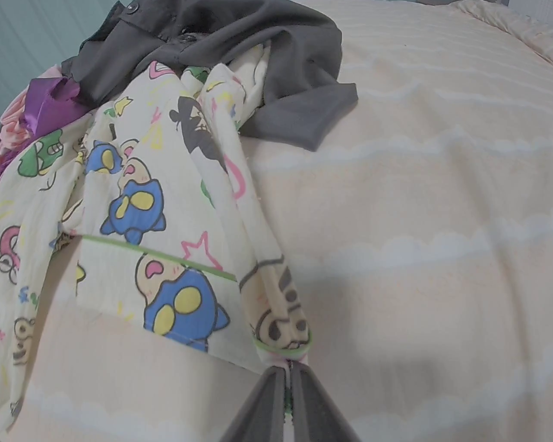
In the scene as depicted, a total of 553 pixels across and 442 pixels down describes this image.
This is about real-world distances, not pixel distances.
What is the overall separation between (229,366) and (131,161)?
0.421 ft

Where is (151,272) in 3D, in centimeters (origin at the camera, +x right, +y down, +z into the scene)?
(-6.0, 2.3, 9.6)

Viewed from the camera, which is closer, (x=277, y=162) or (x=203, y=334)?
(x=203, y=334)

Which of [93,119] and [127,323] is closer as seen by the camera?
[127,323]

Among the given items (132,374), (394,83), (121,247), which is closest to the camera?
(132,374)

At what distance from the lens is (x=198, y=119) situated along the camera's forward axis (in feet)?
0.336

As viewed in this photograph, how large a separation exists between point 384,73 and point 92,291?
299 mm

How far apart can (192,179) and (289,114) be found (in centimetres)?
8.1

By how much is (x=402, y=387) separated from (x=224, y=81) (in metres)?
0.168

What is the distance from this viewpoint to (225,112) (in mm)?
101

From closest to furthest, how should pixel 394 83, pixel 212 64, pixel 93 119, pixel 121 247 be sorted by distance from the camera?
pixel 121 247, pixel 212 64, pixel 93 119, pixel 394 83

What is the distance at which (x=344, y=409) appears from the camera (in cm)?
6.5

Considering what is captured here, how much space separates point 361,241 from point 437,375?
0.225 feet

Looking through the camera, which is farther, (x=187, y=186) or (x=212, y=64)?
(x=212, y=64)

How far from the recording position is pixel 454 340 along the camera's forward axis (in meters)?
0.070

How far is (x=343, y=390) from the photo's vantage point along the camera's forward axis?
2.70 inches

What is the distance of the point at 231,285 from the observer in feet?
0.314

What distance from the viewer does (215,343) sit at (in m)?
0.085

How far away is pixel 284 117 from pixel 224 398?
0.533ft

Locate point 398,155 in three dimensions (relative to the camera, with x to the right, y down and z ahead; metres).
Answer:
(0.077, -0.043, 0.131)

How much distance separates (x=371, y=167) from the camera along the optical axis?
5.06 inches

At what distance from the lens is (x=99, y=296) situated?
9.5 centimetres

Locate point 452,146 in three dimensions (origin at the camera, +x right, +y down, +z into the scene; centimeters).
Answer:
(12.3, -5.6, 13.0)
